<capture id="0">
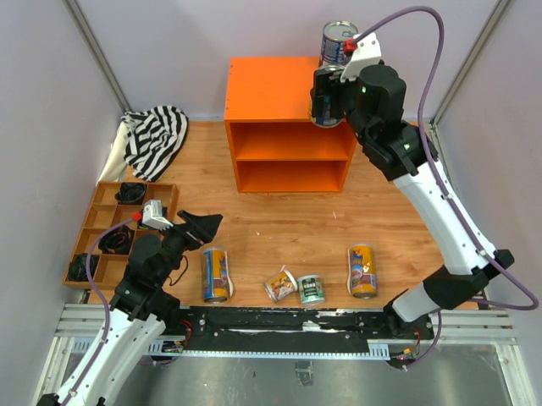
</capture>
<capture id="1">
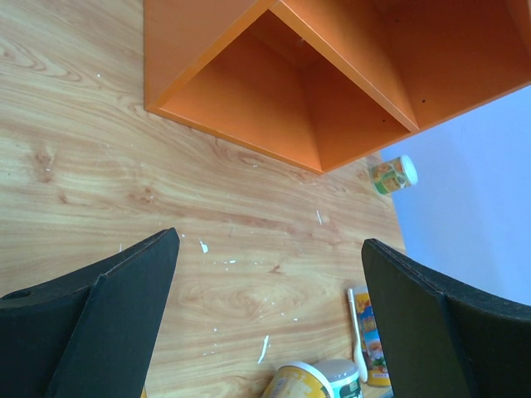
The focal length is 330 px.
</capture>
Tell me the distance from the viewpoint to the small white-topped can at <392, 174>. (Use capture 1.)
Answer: From the look of it, the small white-topped can at <392, 174> is 760 mm from the camera.
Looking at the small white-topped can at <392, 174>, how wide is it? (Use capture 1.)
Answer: To grasp the small white-topped can at <392, 174>, the gripper must open about 102 mm.
